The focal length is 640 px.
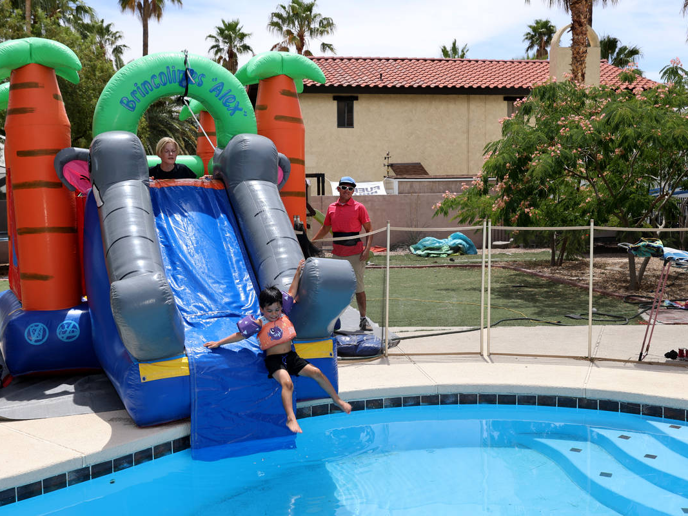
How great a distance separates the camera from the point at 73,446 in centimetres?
445

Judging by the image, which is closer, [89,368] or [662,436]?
[662,436]

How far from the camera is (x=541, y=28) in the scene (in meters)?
42.4

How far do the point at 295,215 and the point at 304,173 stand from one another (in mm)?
623

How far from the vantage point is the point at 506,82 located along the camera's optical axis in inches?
1079

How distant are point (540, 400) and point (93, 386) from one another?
4.13 meters

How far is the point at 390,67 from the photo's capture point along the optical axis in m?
28.3

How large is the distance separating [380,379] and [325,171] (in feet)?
70.5

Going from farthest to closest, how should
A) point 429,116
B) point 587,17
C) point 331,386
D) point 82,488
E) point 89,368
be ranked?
point 429,116 → point 587,17 → point 89,368 → point 331,386 → point 82,488

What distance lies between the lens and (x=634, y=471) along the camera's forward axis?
4.76 meters

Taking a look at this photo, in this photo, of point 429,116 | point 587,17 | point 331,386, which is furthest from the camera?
point 429,116

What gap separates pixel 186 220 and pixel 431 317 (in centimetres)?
484

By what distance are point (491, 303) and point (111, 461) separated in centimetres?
808

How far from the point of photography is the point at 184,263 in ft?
19.4

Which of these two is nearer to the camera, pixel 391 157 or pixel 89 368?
pixel 89 368

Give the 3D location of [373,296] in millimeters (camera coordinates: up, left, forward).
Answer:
(-715, -551, 11885)

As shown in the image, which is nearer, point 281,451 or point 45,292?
point 281,451

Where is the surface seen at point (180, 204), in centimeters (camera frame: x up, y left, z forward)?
(54, 166, 641)

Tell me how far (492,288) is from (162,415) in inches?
359

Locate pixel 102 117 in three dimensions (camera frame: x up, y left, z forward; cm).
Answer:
(141, 242, 632)

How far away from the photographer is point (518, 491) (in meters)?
4.46

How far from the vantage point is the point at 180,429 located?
4865 mm

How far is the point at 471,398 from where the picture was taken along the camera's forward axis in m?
5.99
